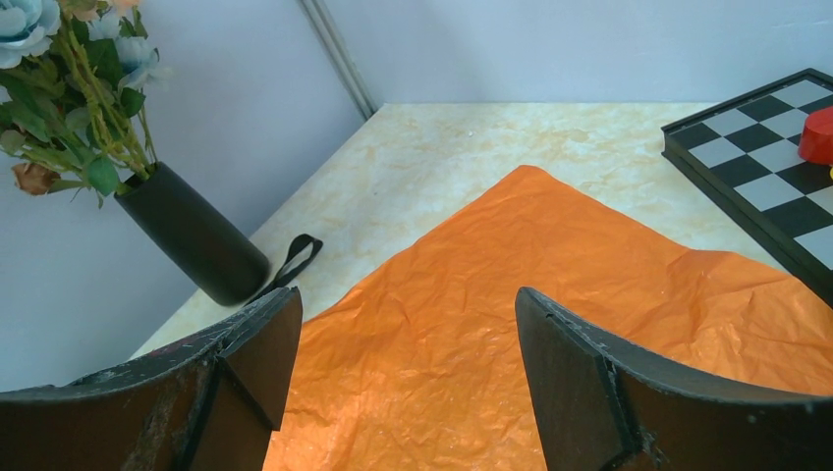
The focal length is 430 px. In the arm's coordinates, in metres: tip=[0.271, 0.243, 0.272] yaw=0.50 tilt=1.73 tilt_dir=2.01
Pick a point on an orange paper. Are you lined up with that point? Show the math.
Orange paper: at (409, 392)
Where the gripper would land, going straight down: below the image
Gap right in the image ≈ -0.105 m
Gap up in the image ≈ 0.121 m
Image right, in the arm's axes = (cos(yaw), sin(yaw)) = (cos(0.50), sin(0.50)) = (0.878, 0.479)
Image up, in the arm's axes = (-sin(yaw), cos(yaw)) = (-0.479, 0.878)
Move = gap right · image right + gap up · image up = -0.105 · (0.878, 0.479) + 0.121 · (-0.479, 0.878) = (-0.150, 0.056) m
Target = tip + move = (0.271, 0.243) + (-0.150, 0.056) = (0.121, 0.299) m
Distance to move = √((-0.150)² + 0.056²) = 0.160 m
Lined up (within 0.02 m)? 0.160 ≥ 0.02, so no
